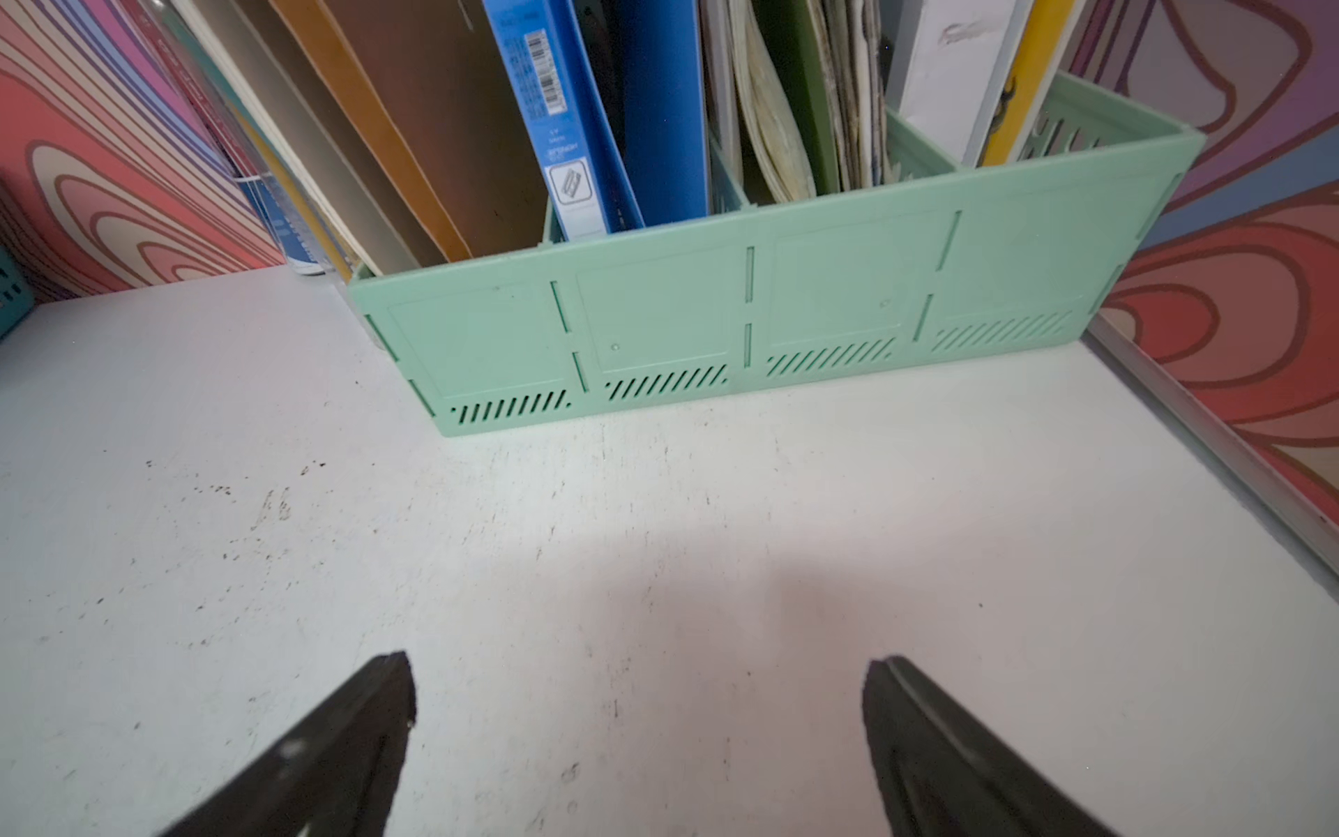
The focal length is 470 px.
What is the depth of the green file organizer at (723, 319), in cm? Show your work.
Real size: about 32.8 cm
Edge pixels: (402, 375), (1176, 184)
Size in the image = sqrt((1176 - 402)^2 + (375 - 184)^2) = 797 px
Depth = focal length * real size / size in the image = 470 * 32.8 / 797 = 19.3 cm
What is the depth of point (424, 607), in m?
0.192
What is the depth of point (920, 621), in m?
0.167
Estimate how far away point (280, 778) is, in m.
0.065
